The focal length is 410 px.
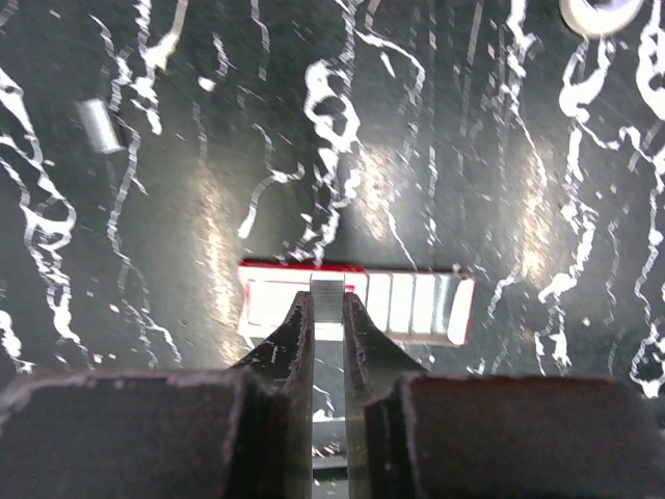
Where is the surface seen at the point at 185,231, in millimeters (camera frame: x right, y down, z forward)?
(-82, -12, 219)

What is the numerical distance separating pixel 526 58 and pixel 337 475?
0.267m

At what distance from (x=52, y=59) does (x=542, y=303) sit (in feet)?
0.950

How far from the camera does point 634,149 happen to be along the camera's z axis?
21.5 cm

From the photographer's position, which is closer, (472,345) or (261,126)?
(261,126)

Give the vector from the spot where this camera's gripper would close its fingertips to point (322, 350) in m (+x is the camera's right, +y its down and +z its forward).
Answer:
(-0.006, 0.037, 0.089)

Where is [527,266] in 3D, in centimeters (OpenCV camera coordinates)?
(10.8, 0.7, 22.9)

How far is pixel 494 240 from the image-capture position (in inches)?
8.87

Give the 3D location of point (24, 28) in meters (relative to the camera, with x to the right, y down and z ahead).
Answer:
(-0.150, -0.108, 0.194)

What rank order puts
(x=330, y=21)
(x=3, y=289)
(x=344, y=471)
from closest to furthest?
1. (x=330, y=21)
2. (x=3, y=289)
3. (x=344, y=471)

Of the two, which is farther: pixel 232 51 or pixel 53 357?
pixel 53 357

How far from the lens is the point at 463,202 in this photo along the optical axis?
0.721 feet

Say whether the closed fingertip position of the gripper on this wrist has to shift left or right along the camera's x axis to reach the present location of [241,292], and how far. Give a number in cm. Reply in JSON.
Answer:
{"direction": "left", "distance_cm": 5.1}

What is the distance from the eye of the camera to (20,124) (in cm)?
20.4

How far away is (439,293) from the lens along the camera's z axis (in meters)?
0.226

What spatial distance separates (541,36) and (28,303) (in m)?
0.309

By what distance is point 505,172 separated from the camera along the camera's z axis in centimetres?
21.6

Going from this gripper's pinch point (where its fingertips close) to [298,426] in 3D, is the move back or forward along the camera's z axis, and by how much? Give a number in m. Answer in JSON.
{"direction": "back", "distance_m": 0.073}

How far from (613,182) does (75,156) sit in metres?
0.286

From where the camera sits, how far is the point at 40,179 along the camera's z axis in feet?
0.692

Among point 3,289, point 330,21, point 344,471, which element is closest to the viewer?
point 330,21

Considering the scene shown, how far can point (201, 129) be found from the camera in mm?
207

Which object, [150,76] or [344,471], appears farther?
[344,471]

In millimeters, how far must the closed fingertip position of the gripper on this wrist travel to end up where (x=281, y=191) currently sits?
89

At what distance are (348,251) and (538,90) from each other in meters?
0.128

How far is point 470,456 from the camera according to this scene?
1.20 inches
